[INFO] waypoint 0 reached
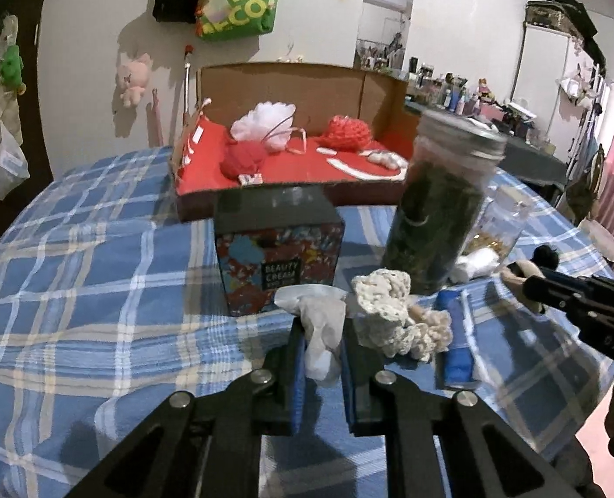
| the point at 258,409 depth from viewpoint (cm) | 6.7 |
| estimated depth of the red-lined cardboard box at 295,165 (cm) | 34.6 |
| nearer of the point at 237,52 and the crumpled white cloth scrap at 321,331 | crumpled white cloth scrap at 321,331 |
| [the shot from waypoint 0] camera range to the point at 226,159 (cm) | 29.2 |
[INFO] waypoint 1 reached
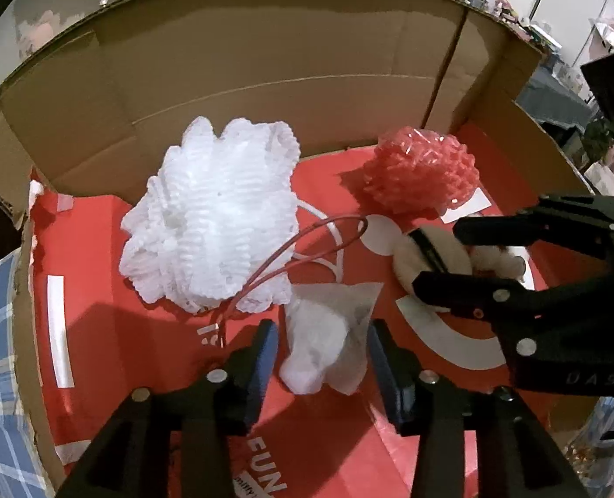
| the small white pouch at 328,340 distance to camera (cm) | 12.2 |
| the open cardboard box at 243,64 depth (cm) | 11.2 |
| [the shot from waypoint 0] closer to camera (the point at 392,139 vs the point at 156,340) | point at 156,340 |
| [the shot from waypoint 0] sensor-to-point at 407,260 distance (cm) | 17.6 |
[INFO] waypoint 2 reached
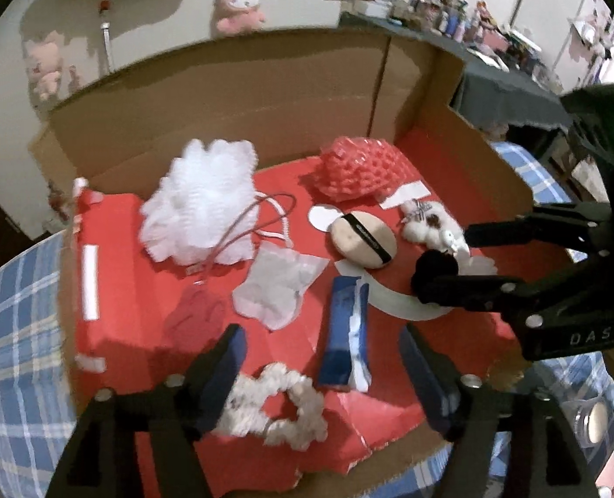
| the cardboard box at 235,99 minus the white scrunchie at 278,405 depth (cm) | 3.1 |
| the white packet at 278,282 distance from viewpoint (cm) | 18.2 |
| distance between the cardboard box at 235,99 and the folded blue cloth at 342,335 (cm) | 18.9 |
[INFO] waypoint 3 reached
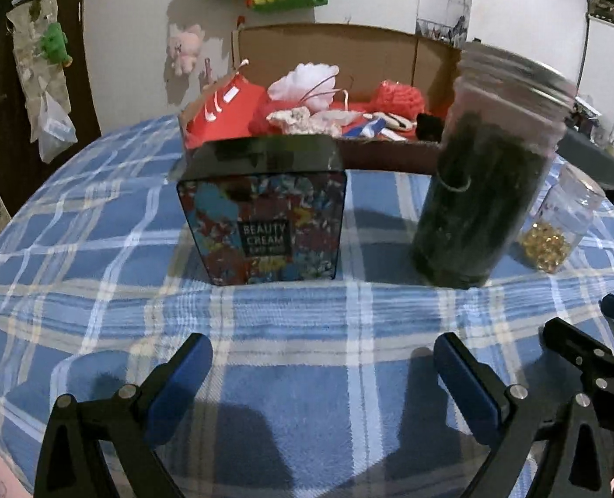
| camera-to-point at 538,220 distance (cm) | 14.6 |
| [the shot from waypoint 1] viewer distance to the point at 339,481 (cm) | 9.8 |
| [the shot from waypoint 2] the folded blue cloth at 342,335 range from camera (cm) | 16.0 |
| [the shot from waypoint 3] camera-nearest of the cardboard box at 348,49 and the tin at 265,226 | tin |
